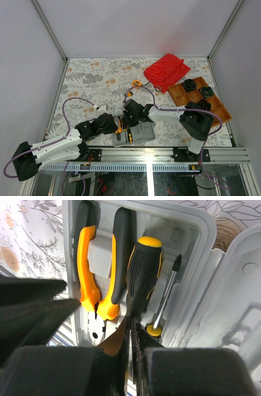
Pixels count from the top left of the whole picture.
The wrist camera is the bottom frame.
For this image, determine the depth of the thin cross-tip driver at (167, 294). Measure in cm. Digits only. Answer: 12.9
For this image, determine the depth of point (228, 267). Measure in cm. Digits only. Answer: 10.6
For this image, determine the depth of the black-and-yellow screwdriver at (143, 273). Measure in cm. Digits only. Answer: 11.4
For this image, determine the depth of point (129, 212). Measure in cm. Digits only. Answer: 11.3
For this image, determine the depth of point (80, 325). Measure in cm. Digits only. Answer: 23.1
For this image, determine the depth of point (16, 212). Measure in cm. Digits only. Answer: 18.2
